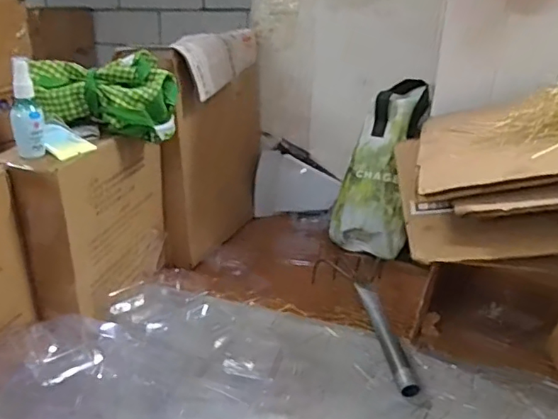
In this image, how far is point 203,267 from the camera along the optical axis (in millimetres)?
993

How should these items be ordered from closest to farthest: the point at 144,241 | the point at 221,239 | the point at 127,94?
the point at 127,94, the point at 144,241, the point at 221,239

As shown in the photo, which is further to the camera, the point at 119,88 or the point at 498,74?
the point at 498,74

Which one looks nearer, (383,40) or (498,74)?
(498,74)

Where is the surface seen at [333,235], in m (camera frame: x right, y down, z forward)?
(0.098, 0.053, 1.064)

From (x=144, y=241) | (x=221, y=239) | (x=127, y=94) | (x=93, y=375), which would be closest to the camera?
(x=93, y=375)

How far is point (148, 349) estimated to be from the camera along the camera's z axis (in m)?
0.705

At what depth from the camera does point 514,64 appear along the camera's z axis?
2.992 feet

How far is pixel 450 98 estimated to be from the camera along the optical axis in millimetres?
943

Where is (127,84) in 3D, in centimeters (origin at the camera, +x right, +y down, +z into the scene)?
(-21.7, -17.5, 74.4)

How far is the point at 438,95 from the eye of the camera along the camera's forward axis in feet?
3.104

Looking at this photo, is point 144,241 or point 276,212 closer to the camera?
point 144,241

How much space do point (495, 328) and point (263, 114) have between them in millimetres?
634

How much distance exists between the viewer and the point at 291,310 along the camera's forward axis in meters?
0.865

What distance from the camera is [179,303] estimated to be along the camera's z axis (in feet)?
2.730

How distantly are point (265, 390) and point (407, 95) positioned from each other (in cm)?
63.1

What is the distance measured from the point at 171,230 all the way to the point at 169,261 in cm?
5.9

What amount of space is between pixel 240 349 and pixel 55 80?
47.1 centimetres

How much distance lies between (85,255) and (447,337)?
1.747 feet

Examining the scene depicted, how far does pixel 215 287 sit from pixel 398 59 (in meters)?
0.559

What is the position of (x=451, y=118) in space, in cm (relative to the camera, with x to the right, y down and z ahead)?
(25.3, -13.6, 86.7)

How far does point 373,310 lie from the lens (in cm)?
80.6

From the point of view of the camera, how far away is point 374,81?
3.646 feet
